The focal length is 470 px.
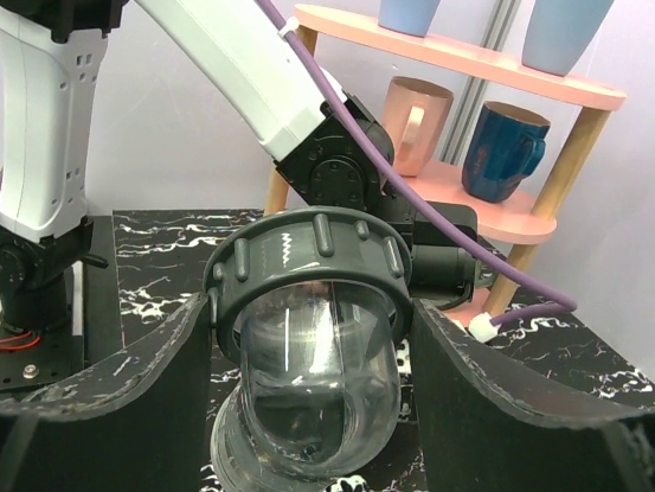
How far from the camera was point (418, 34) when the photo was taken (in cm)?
54.4

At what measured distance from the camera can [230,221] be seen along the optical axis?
2.624 ft

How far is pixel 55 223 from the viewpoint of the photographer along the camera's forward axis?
0.418m

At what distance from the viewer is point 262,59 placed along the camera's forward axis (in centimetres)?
29.1

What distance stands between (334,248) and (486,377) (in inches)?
2.13

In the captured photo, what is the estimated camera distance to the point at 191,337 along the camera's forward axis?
0.107m

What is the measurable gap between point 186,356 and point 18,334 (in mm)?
493

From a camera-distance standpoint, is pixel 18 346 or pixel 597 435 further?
pixel 18 346

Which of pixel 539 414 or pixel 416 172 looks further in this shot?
pixel 416 172

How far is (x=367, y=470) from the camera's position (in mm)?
457

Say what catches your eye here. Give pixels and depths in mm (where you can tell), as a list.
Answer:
- dark grey ribbed nut (306, 254): 122 mm
- clear elbow pipe (318, 372)

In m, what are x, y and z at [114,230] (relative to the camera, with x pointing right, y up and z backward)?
(-0.326, 0.024, -0.703)

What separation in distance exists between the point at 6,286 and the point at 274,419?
0.437m

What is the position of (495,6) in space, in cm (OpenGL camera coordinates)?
(31.1, 44.4, -85.6)

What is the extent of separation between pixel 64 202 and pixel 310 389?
38.5cm

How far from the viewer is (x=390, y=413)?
12.8cm

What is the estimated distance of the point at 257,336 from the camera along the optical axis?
0.409 feet

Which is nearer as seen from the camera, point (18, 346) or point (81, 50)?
point (81, 50)
